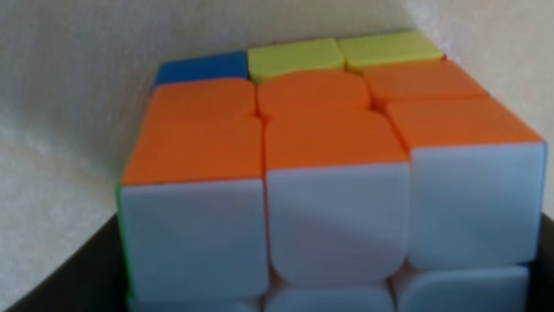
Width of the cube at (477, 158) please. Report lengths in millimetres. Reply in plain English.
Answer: The span of the cube at (477, 158) from edge to edge is 16 millimetres.
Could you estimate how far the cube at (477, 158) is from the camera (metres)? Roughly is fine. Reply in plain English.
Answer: The cube at (477, 158) is at a depth of 0.08 metres.
